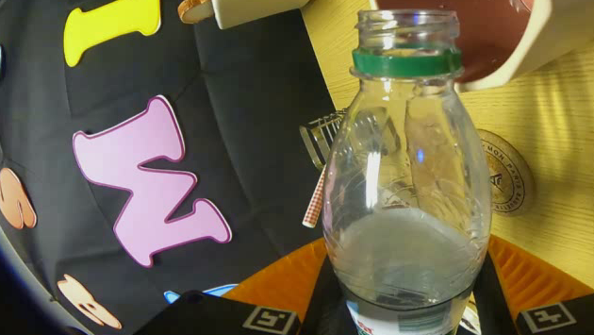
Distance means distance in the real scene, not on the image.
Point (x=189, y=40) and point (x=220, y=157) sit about 30 cm from each other.
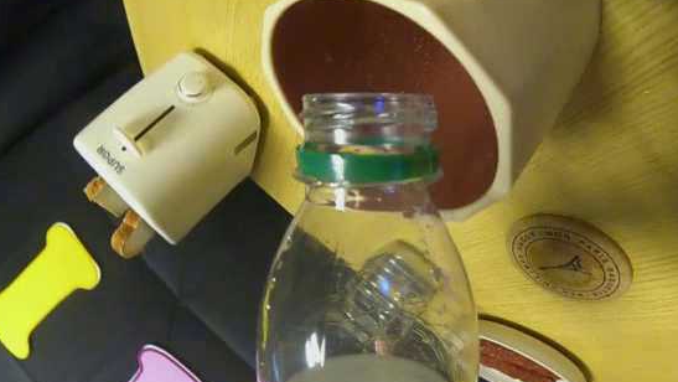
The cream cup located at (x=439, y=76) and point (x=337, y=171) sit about 10 cm from each other.
